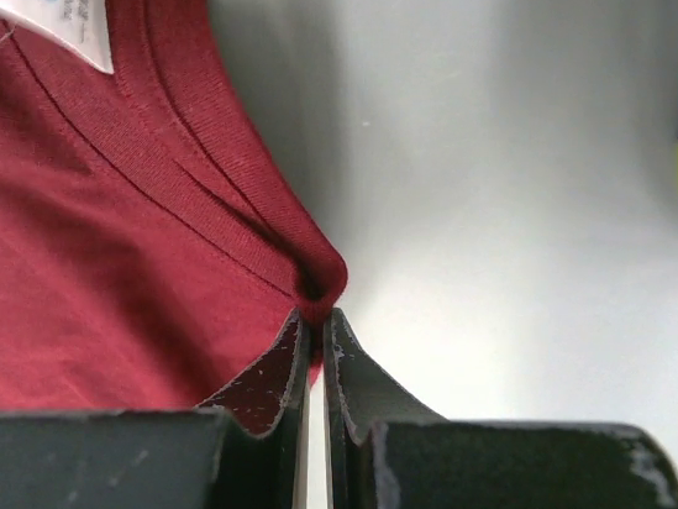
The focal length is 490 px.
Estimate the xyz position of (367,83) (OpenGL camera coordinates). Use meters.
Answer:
(0.008, 0.050, -0.142)

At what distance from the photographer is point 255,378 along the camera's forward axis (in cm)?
9.0

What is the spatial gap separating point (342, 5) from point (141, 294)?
0.376ft

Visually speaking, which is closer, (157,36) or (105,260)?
(157,36)

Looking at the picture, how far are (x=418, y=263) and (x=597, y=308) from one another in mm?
75

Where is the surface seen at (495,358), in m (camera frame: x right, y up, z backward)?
(0.065, -0.043, -0.202)

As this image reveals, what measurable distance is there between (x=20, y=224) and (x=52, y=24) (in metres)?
0.068

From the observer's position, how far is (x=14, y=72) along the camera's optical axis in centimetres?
13.0

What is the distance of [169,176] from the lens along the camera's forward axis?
144 mm

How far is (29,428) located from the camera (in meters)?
0.033

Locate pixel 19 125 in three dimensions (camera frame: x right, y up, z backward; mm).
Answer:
(-92, 37, -136)

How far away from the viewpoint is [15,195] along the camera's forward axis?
14.9 cm

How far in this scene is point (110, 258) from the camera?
0.161 meters

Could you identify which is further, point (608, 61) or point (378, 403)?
point (608, 61)

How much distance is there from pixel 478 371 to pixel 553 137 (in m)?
0.103

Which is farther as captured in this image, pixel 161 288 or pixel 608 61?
pixel 161 288

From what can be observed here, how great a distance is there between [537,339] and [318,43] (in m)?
0.141

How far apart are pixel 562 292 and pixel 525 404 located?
6.3cm

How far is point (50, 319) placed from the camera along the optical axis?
178 millimetres

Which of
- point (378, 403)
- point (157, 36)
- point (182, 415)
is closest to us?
point (182, 415)

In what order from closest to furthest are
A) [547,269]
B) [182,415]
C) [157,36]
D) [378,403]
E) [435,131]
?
[182,415] < [378,403] < [157,36] < [435,131] < [547,269]

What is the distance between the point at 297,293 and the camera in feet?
0.495

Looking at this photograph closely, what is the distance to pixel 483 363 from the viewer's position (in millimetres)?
204
